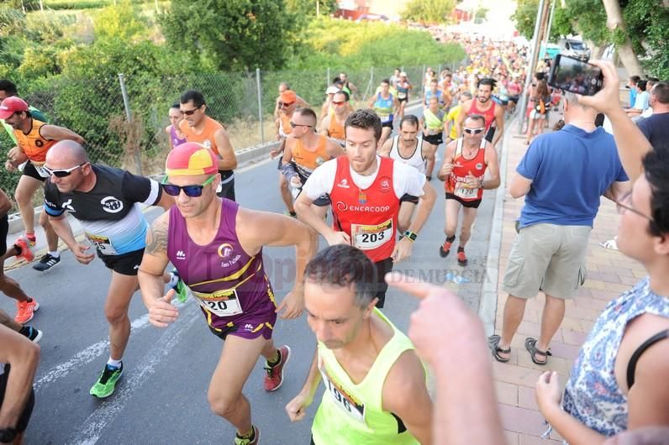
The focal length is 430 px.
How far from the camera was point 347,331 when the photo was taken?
1.67 m

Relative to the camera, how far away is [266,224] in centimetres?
262

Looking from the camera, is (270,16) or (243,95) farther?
(270,16)

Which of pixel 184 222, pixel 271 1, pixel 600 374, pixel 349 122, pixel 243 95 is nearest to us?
pixel 600 374

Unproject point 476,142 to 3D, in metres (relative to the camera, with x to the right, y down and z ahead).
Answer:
(1.68, -0.95, 5.02)

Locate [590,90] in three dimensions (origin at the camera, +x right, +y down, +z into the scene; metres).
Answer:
(1.35, -0.70, 2.24)

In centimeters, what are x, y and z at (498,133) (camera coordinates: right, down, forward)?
(298, -163, 773)

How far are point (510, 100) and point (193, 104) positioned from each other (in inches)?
513

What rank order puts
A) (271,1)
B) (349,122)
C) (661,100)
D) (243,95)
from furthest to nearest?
1. (271,1)
2. (243,95)
3. (661,100)
4. (349,122)

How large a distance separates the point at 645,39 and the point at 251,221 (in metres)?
14.5

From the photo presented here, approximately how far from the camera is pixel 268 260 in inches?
211

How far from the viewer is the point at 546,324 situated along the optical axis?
11.3 feet

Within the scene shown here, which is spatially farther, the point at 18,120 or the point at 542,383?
the point at 18,120

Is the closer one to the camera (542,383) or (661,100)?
(542,383)

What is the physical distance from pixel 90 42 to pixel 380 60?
17.8 meters

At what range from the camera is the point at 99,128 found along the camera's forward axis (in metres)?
9.63

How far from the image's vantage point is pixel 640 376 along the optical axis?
116 centimetres

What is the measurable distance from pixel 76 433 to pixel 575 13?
63.7 feet

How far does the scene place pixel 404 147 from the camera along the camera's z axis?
5.62 metres

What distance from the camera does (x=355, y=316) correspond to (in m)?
1.69

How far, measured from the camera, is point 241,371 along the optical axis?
2492 mm

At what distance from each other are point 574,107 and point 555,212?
75 centimetres

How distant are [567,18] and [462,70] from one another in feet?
17.3
